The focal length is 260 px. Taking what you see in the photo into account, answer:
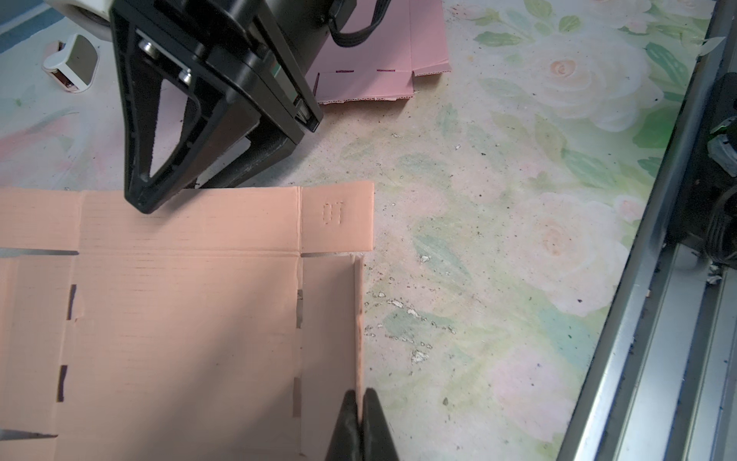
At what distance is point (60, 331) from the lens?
15.2cm

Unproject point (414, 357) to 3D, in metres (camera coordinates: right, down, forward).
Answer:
(0.037, 0.066, 0.173)

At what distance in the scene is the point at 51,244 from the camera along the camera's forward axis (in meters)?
0.16

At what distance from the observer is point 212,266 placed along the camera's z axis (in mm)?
152

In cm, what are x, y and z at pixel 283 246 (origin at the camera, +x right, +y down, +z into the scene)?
(-4.1, -0.3, 14.0)

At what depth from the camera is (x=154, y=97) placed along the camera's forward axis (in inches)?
5.03

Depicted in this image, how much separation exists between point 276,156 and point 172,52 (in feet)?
0.21

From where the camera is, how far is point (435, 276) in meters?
0.19

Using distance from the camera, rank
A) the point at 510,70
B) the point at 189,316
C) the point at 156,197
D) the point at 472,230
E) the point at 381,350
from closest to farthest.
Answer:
the point at 156,197 < the point at 189,316 < the point at 381,350 < the point at 472,230 < the point at 510,70

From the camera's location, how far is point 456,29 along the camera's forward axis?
1.016ft

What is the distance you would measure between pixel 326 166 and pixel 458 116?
0.14 meters

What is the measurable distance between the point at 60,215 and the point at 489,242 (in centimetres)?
29.1

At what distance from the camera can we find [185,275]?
15.3 centimetres

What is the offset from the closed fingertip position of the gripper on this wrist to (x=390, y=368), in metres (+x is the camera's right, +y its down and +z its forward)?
(0.022, 0.021, 0.077)

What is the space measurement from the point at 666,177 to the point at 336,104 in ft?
0.98

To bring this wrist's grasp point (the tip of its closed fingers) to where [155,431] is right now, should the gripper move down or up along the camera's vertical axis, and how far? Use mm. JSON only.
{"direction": "down", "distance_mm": 44}

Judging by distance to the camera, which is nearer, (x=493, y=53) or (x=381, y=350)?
(x=381, y=350)

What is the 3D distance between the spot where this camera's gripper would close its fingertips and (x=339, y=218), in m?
0.08

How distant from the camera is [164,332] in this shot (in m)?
0.15

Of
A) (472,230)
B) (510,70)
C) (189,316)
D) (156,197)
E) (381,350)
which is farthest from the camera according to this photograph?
(510,70)

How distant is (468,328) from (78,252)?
253mm

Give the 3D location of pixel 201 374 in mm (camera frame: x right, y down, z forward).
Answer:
(-90, 65, 148)

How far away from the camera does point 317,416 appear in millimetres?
134

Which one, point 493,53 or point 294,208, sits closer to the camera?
point 294,208

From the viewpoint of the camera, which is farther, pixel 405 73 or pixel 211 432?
pixel 405 73

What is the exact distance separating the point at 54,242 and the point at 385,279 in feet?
0.69

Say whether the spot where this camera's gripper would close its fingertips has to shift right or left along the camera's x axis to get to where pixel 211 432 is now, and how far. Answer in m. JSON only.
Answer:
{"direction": "left", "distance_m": 0.081}
